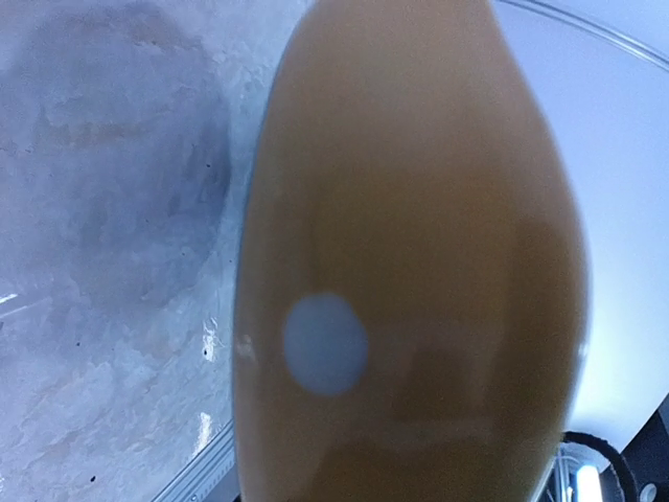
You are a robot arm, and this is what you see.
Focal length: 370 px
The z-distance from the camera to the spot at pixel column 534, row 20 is 57 centimeters.
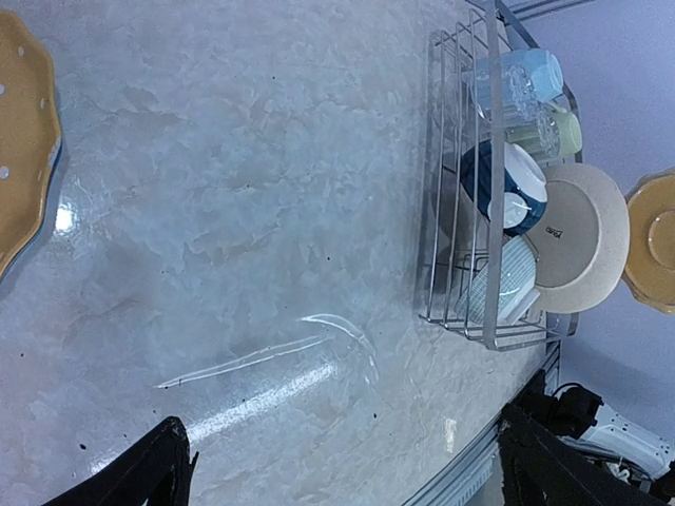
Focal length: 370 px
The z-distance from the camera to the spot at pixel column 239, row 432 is 28 centimeters.
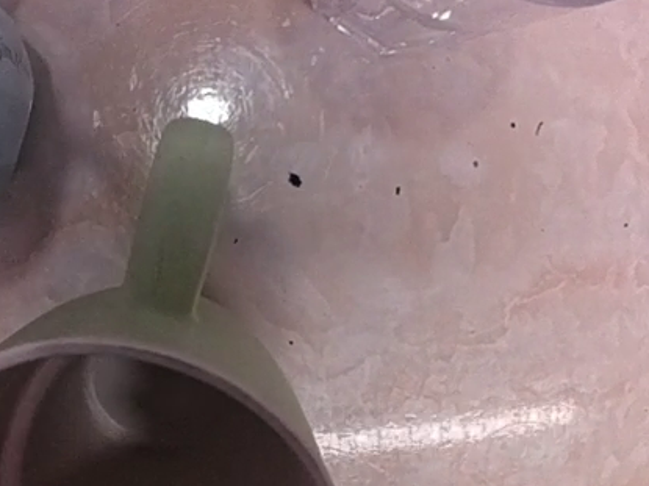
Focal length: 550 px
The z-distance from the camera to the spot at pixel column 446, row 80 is 18 centimeters.
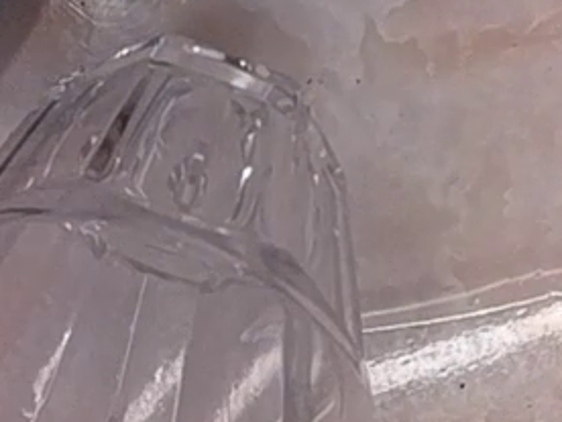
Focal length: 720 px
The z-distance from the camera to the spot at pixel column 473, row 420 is 25 centimeters.
